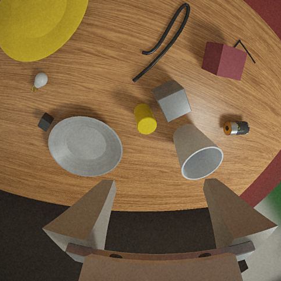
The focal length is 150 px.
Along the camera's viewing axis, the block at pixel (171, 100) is 8.3 in out.
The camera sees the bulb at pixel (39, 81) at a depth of 7.5 in.
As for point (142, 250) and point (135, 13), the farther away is point (142, 250).
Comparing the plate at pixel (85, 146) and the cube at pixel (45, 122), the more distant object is the plate.
